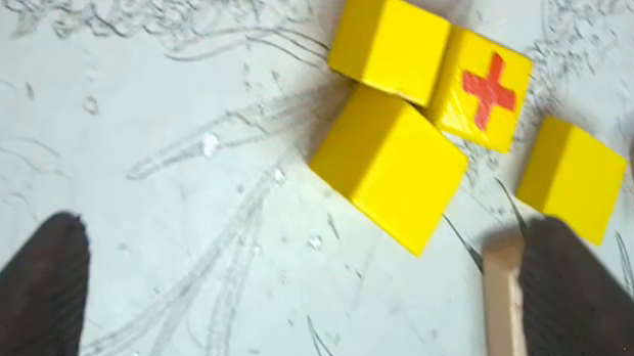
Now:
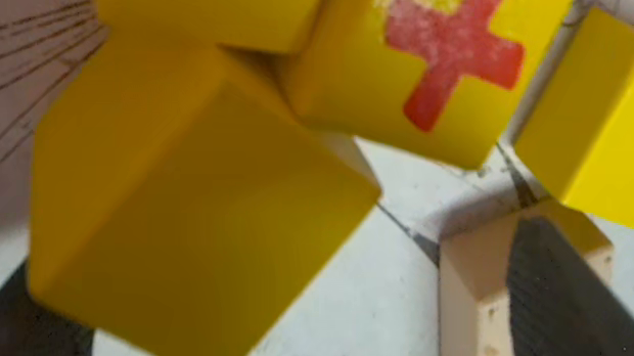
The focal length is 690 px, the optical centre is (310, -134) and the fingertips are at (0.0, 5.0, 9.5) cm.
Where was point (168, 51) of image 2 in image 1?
[379, 95]
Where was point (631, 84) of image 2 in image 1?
[568, 144]
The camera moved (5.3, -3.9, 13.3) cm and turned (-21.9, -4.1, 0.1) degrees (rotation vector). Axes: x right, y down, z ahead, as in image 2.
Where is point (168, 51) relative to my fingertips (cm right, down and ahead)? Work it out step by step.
In image 1: (379, 95)
Lens distortion: small
Without the rotation = (379, 95) rotated by (21.9, 4.1, -0.1) degrees = (425, -176)
Shift in x = 425 - 168 = 257 px
Pixels from centre = 425 - 310 = 115 px
Depth = (focal length * move right - pixels from centre * move ahead) / shift = (690 * 5.3 - 115 * 13.3) / 257 = (3657 - 1529.5) / 257 = 2127.5 / 257 = 8.3 cm
Right of the camera = (x - centre x) * depth / focal length = (168 - 310) * 8.3 / 690 = -1.7 cm
Down from the camera = (y - centre y) * depth / focal length = (51 - (-134)) * 8.3 / 690 = 2.2 cm
Offset = (right, down, depth) - fingertips = (-1.7, 2.2, 8.3) - (0.0, 5.0, 9.5) = (-1.7, -2.8, -1.2) cm
Between the fingers? no
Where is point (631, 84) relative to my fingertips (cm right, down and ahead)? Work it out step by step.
In image 1: (568, 144)
Lens distortion: small, but non-square pixels can throw off triangulation
Depth by eye ~ 11.8 cm
Right of the camera ~ 5.5 cm
Down from the camera ~ 3.5 cm
Offset = (right, down, depth) - fingertips = (5.5, 3.5, 11.8) - (0.0, 5.0, 9.5) = (5.5, -1.5, 2.3) cm
Between the fingers? no
